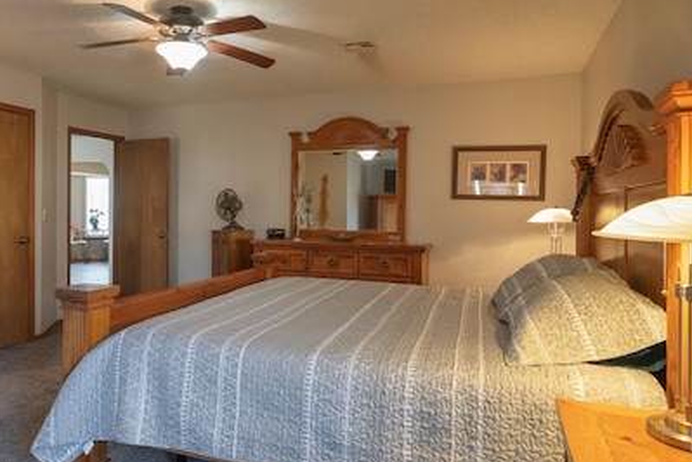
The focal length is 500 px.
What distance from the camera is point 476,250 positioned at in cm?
465

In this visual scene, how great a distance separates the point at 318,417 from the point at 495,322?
105cm

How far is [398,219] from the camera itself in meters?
4.80

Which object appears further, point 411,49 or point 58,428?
point 411,49

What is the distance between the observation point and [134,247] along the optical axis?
18.3 ft

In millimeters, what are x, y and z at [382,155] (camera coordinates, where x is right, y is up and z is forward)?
(324, 726, 4858)

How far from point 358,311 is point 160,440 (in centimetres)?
108

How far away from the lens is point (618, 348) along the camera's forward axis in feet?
5.59

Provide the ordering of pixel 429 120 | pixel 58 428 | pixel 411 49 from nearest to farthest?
pixel 58 428, pixel 411 49, pixel 429 120

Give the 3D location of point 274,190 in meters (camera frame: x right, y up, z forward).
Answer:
(-0.77, 0.43, 5.22)

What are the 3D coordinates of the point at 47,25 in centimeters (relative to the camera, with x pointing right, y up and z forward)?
(-192, 132, 301)

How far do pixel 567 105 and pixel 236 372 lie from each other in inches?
150

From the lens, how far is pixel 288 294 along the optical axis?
286cm

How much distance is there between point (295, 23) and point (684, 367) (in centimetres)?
265

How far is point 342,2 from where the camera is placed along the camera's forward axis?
9.31 feet

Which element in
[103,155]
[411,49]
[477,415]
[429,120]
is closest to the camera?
[477,415]

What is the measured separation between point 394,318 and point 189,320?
0.94 meters

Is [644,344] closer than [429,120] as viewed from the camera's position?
Yes

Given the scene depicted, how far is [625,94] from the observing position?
2322 millimetres

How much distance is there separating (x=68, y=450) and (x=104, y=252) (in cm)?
1025

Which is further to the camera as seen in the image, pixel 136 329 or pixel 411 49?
pixel 411 49

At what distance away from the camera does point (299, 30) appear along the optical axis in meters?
3.23

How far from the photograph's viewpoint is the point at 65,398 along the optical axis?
187 centimetres
